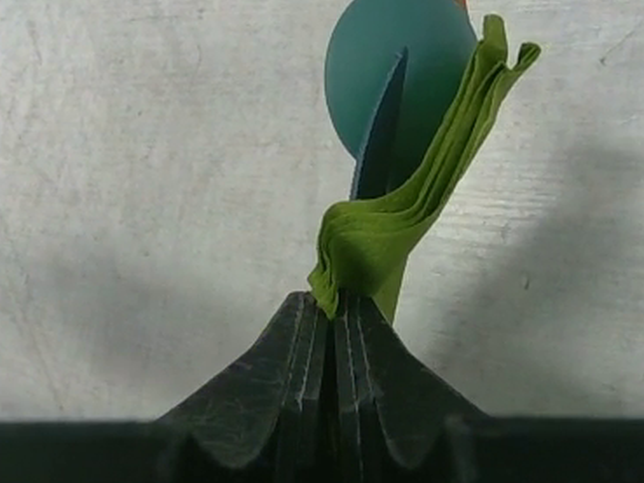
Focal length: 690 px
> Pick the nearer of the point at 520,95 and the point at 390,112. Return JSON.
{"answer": "point at 390,112"}
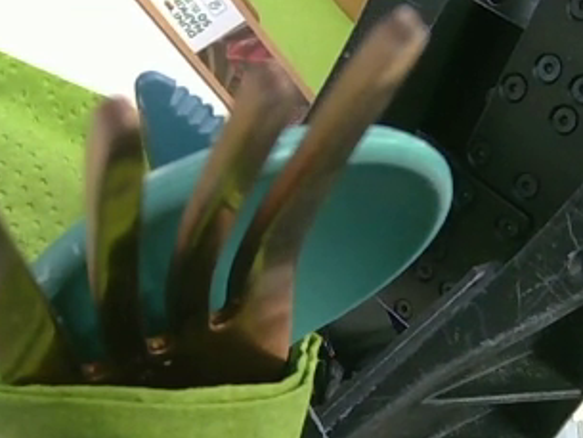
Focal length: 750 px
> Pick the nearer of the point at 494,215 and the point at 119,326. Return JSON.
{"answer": "point at 119,326"}
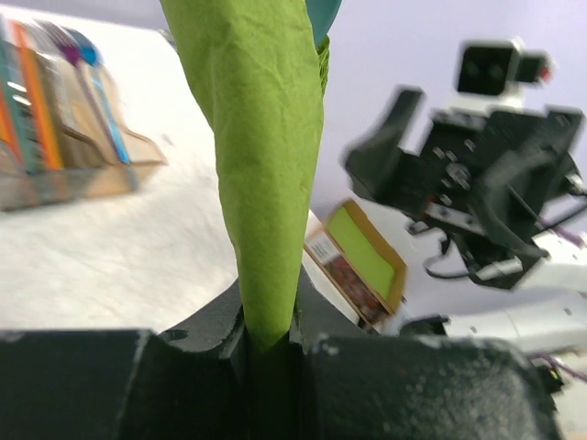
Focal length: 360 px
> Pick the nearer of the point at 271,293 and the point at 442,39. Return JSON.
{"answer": "point at 271,293"}
